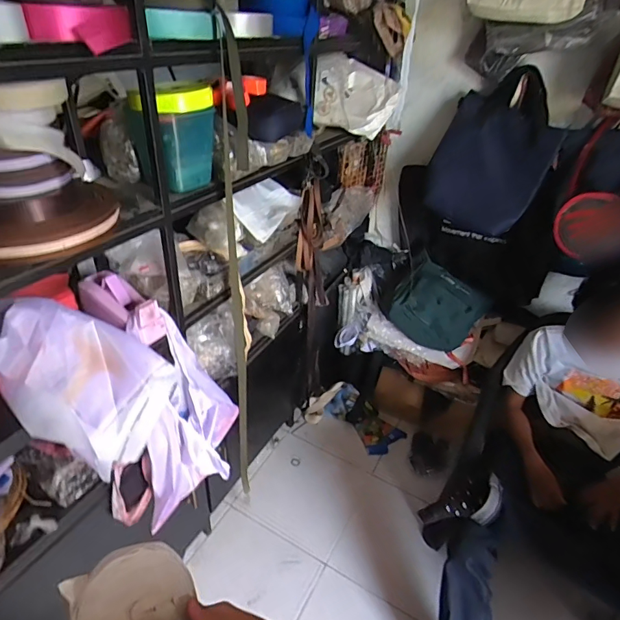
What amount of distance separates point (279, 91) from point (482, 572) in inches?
55.55

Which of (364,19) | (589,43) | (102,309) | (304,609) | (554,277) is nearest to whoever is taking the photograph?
(102,309)

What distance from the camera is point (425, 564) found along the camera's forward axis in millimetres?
1445

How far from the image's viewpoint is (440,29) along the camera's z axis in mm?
1301

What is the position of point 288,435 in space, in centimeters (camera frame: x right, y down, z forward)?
(-9.1, 52.7, 182.0)

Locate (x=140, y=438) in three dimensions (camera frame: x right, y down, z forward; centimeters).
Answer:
(-35.6, 27.0, 90.8)

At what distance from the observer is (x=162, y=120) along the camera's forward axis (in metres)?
0.78

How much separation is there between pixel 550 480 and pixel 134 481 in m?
1.14

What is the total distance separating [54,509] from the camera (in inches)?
33.38

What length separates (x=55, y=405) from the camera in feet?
2.42

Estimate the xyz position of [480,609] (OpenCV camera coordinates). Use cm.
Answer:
(45.4, 79.6, 115.0)

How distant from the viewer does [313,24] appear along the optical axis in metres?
1.00

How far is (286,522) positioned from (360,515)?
267 millimetres

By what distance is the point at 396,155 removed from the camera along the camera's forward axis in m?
1.55

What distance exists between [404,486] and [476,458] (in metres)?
0.41

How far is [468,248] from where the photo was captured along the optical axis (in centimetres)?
161.1

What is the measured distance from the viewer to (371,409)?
188.9cm

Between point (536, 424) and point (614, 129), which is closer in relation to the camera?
point (614, 129)

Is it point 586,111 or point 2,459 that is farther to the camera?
point 586,111

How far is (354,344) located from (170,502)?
37.82 inches

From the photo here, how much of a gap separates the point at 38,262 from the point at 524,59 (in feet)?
4.40

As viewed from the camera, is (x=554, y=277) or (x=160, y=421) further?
(x=554, y=277)

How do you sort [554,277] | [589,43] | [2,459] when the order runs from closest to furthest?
[2,459], [589,43], [554,277]
